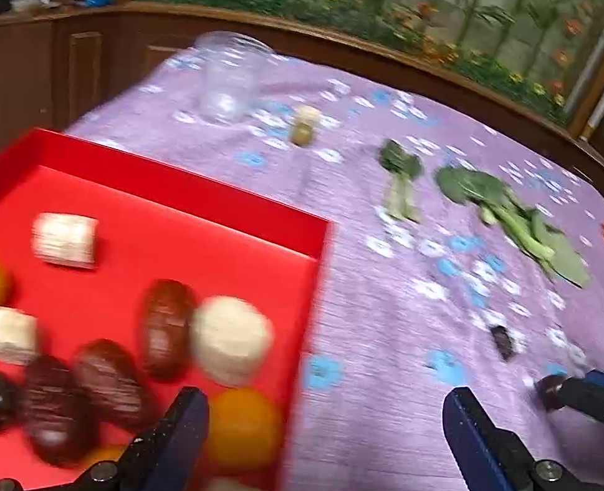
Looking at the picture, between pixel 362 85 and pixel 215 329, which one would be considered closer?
pixel 215 329

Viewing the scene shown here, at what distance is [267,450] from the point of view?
0.13 meters

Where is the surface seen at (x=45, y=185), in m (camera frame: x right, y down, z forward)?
(-0.188, -0.049, 0.233)

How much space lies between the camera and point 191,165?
0.31 metres

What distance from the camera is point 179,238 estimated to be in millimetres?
236

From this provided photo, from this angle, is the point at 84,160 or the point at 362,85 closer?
the point at 84,160

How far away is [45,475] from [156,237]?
155 mm

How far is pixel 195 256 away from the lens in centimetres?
22.8

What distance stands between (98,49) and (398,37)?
1064mm

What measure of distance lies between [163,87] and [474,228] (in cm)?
38.6

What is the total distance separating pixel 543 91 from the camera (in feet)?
3.95

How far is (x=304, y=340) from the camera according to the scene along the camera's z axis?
0.573 feet

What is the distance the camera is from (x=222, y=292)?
0.21 meters

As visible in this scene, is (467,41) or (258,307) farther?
(467,41)

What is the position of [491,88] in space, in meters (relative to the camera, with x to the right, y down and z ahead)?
(0.688, -0.607, 1.219)

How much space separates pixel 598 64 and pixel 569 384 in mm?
1590

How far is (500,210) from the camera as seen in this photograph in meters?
0.38
